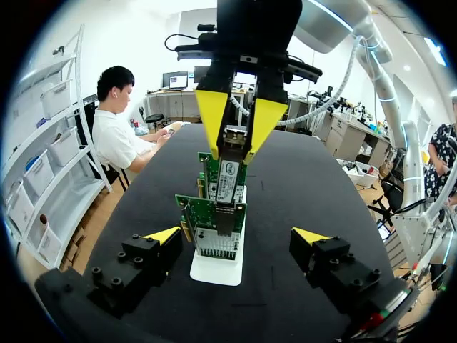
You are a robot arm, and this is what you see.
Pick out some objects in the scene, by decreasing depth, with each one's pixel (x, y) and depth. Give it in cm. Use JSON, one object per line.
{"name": "computer monitor", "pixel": [166, 81], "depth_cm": 239.4}
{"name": "computer monitor", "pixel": [175, 81], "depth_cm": 224.1}
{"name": "computer monitor", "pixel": [200, 72], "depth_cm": 215.6}
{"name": "black office chair", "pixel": [154, 119], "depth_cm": 196.9}
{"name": "white storage bin", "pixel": [354, 178], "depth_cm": 150.4}
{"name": "white plastic base", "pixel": [212, 270], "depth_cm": 20.0}
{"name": "green circuit board", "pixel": [212, 165], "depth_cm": 19.7}
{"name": "green circuit board", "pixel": [201, 212], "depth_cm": 13.7}

